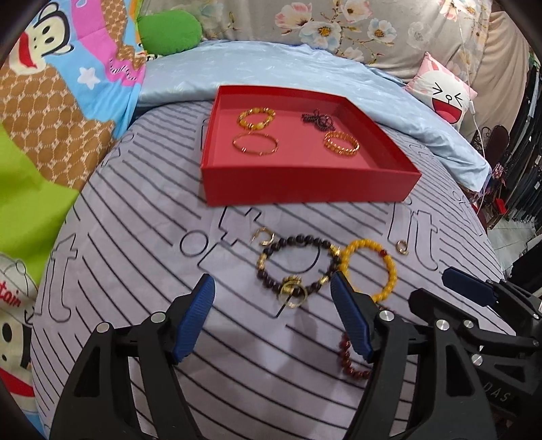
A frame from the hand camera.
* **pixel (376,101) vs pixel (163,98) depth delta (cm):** 10.7
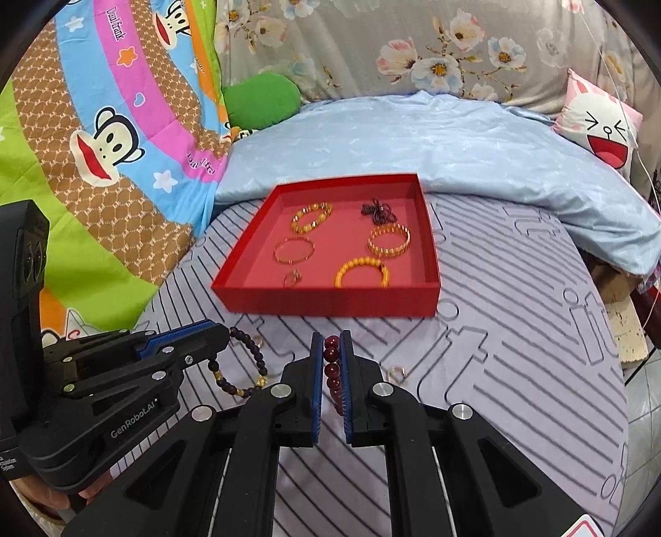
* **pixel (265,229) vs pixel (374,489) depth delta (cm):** 24.1
